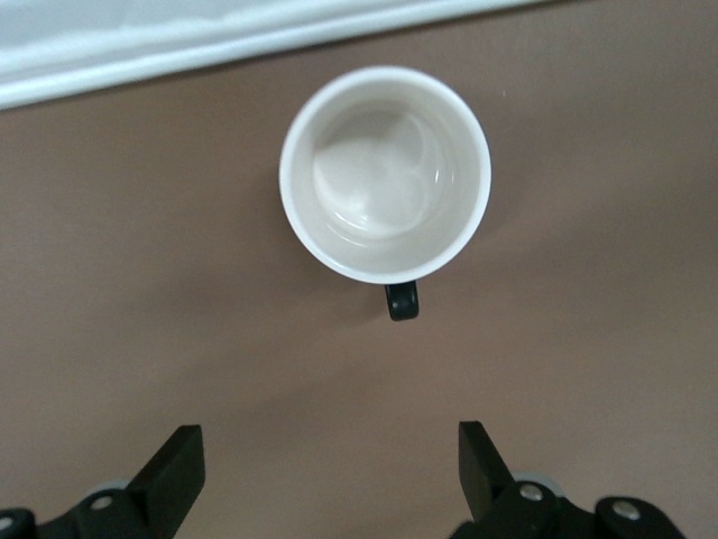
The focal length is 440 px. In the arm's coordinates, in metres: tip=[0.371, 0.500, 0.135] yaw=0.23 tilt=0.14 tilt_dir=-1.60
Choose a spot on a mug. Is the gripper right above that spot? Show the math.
Mug: pixel (385, 165)
Where the gripper would land: (350, 311)
Gap right in the picture ≈ 0.023 m
Gap up in the picture ≈ 0.095 m
Picture right, in the arm's axes = (cos(yaw), sin(yaw)) = (cos(0.23), sin(0.23)) = (0.974, 0.228)
Picture up, in the arm's axes = (-sin(yaw), cos(yaw)) = (-0.228, 0.974)
Move = gap right * picture right + gap up * picture up = 0.023 * (0.974, 0.228) + 0.095 * (-0.228, 0.974) = (0.001, 0.098) m
New position = tip + move = (0.371, 0.500) + (0.001, 0.098) = (0.372, 0.598) m
Length of the move = sqrt(0.001^2 + 0.098^2) = 0.098 m
Lined up (within 0.02 m)? 0.098 >= 0.02, so no
